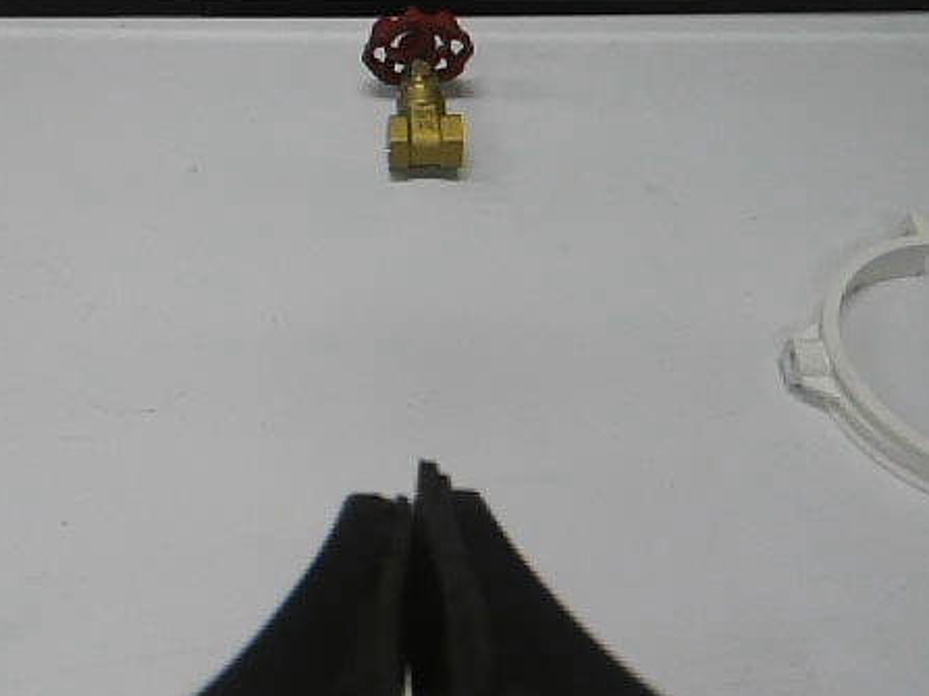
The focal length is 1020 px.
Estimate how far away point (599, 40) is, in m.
0.538
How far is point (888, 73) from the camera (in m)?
0.523
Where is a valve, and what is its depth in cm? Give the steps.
Pixel: (414, 50)
Edges: (407, 168), (421, 11)
Apparent span = sqrt((421 - 407)^2 + (168 - 11)^2) = 158 px
True span ≈ 7.4 cm
Distance from the camera = focal length * true span / apparent span = 1020 * 7.4 / 158 = 47.8 cm
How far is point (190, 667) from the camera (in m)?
0.324
